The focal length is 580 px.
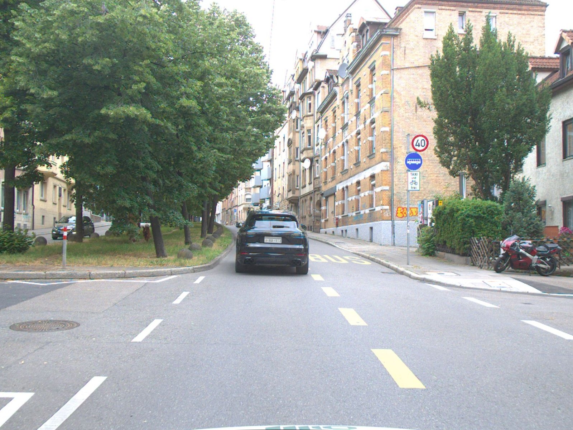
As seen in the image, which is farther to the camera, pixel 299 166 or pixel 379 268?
pixel 299 166

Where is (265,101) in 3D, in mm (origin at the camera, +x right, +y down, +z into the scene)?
(-895, -4555, 24395)

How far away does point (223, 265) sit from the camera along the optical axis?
1789cm

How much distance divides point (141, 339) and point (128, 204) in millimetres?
9662

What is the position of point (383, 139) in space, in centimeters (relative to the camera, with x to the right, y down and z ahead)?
(562, -414, 3350)

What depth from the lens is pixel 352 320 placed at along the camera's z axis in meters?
8.51

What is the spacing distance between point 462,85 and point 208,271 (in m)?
12.6

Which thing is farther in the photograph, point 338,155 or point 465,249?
point 338,155

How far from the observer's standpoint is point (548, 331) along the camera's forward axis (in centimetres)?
852

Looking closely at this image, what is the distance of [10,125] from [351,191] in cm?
2851

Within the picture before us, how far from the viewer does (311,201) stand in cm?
5961

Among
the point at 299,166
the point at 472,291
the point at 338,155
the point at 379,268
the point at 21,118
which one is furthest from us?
the point at 299,166

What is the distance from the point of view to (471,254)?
65.9 feet

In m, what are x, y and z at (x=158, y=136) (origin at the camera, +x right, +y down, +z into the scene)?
(-4.16, -2.42, 18.73)

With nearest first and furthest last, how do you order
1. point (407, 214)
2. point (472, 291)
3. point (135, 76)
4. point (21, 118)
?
point (472, 291) → point (135, 76) → point (21, 118) → point (407, 214)

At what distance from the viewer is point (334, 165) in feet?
158

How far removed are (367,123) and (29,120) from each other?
2453cm

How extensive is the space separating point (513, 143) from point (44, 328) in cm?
1846

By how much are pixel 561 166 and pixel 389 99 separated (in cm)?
1166

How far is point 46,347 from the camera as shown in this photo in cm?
656

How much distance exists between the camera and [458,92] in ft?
73.0

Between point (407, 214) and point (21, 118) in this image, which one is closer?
point (21, 118)

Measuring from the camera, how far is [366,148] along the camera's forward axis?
37131 millimetres
